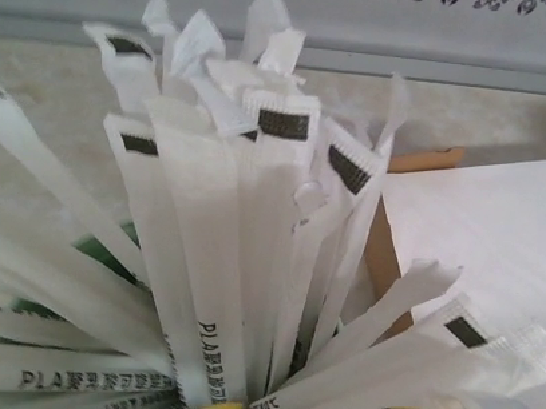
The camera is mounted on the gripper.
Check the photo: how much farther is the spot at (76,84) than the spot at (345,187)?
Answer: 281 millimetres
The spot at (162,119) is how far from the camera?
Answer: 101 millimetres
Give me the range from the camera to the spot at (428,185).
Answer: 315 millimetres
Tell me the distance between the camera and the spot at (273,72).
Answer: 104 millimetres
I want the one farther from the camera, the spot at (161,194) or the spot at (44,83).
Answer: The spot at (44,83)
